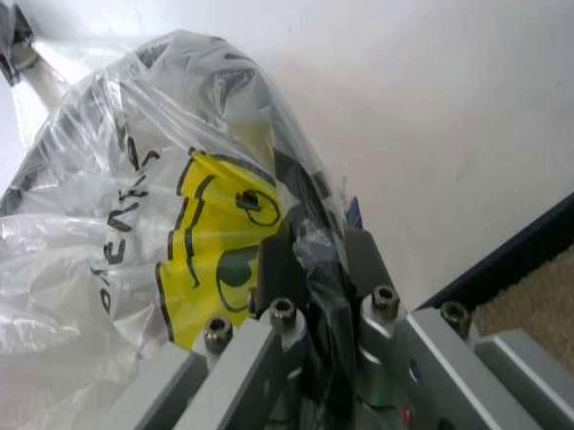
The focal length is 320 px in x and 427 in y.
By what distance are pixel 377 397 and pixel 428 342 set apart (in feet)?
0.096

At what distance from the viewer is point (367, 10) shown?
0.345m

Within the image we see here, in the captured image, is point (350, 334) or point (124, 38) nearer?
point (350, 334)

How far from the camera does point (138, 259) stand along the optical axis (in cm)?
15.2

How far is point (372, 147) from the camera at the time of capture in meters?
0.396

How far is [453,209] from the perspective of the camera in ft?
1.395

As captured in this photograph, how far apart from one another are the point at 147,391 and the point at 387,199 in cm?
38.9

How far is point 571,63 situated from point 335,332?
422 mm

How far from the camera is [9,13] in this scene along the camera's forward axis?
1.068 ft

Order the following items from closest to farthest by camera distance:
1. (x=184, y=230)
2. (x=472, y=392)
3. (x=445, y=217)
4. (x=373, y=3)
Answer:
(x=472, y=392), (x=184, y=230), (x=373, y=3), (x=445, y=217)

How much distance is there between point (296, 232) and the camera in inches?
4.61

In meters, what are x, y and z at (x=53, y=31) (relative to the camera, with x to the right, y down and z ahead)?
(-0.267, -0.157, 0.356)

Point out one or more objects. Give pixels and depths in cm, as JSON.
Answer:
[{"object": "garbage bag", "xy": [157, 231], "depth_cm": 15.1}]

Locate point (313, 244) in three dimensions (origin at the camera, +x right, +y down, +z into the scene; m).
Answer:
(0.009, 0.008, 0.112)

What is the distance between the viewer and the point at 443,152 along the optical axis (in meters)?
0.399

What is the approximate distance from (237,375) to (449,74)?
1.248 feet

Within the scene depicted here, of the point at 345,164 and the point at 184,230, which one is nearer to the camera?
the point at 184,230

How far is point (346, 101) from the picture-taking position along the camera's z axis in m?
0.376
